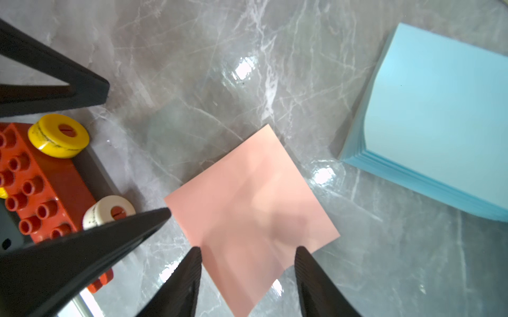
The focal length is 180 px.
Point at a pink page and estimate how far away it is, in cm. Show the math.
Pixel: (247, 210)
Opposite edges: (215, 163), (284, 270)
Apparent span = √((284 − 215)² + (270 − 163)²) = 127 px
Physical span ≈ 7.8 cm
Depth = focal length × physical span ÷ apparent span = 180 × 7.8 ÷ 127 = 11.1 cm
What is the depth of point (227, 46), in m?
0.117
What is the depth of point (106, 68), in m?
0.130
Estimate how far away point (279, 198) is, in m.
0.113
